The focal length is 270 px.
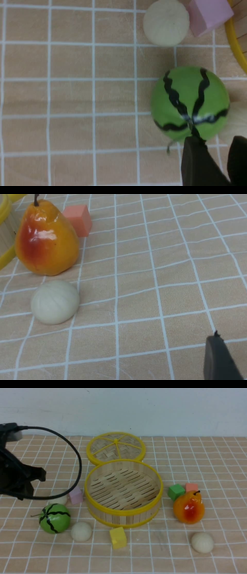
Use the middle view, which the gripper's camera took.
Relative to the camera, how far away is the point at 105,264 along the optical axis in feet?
1.206

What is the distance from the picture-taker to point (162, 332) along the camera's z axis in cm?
27.0

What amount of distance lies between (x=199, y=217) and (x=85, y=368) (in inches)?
11.49

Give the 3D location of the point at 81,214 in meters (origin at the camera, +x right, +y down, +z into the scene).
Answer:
(-0.064, -0.108, 0.411)

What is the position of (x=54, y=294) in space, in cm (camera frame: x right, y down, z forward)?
(-7.3, 0.8, 29.3)

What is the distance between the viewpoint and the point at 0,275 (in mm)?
393

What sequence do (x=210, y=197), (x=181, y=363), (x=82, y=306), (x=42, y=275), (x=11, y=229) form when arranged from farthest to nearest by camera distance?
(x=210, y=197) → (x=11, y=229) → (x=42, y=275) → (x=82, y=306) → (x=181, y=363)

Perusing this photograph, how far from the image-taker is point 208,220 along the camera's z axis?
408 millimetres

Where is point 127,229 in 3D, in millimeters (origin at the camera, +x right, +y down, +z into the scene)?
(6, -90, 426)

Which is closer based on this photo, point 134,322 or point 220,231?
point 134,322

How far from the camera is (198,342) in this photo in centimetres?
25.5

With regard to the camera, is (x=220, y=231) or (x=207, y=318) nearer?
(x=207, y=318)

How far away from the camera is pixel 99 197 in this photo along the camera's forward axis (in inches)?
20.92

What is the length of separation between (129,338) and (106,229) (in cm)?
22.2

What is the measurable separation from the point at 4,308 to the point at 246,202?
1.277 ft

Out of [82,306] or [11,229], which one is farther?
[11,229]

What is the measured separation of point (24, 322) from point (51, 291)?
5.3cm

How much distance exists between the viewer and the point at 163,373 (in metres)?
0.238

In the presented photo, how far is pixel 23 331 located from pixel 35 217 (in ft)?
0.428

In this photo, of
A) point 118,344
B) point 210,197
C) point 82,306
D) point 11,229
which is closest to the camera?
point 118,344

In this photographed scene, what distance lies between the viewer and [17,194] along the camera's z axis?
0.581 m

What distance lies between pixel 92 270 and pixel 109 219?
132 mm

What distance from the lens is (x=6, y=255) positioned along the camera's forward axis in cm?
40.5
